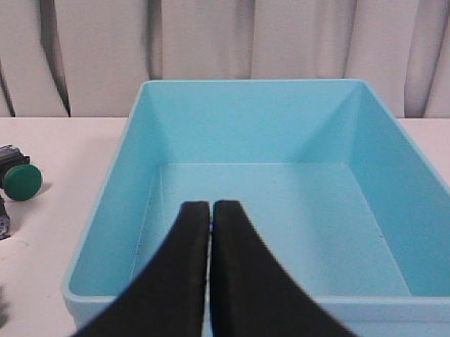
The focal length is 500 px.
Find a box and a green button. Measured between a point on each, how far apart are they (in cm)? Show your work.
Box: pixel (350, 206), depth ≈ 49.8 cm
Green button: pixel (23, 181), depth ≈ 51.0 cm
Difference in the image plane ≈ 32.8 cm
Depth difference = 51.0 - 49.8 = 1.2 cm
Straight-line distance = sqrt(difference in the image plane^2 + depth difference^2) = sqrt(32.8^2 + 1.2^2) = 32.8 cm
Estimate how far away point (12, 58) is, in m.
0.646
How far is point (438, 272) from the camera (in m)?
0.338
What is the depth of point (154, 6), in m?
0.626
